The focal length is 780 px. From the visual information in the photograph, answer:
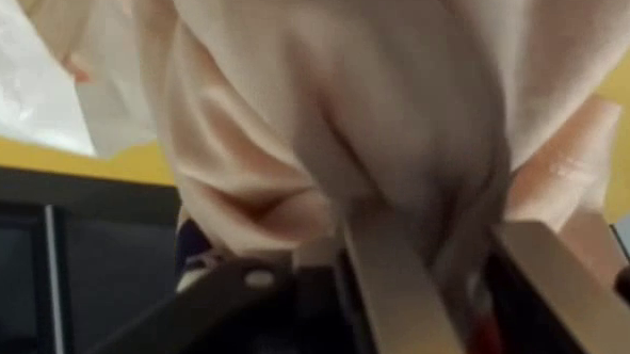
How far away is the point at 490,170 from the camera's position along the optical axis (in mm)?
136

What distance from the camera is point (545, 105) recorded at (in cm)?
14.3

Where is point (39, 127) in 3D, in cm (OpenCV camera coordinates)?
(-11.1, -2.0, 30.7)

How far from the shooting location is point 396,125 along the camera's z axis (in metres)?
0.13

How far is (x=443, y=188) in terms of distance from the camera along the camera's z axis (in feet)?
0.44

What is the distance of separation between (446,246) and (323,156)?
0.085 feet

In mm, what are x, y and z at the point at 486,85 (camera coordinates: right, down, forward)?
(29, -16, 135)

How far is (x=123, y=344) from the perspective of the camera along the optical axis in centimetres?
9.9

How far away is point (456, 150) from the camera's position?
5.26 inches

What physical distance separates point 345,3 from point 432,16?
0.01 m

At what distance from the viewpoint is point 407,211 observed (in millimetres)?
135

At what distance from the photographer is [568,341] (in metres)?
0.10

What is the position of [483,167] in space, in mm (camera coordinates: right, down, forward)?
(29, -2, 136)

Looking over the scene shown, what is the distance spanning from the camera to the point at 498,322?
0.13m

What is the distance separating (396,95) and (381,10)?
15 millimetres

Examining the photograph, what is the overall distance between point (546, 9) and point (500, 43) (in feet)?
0.04
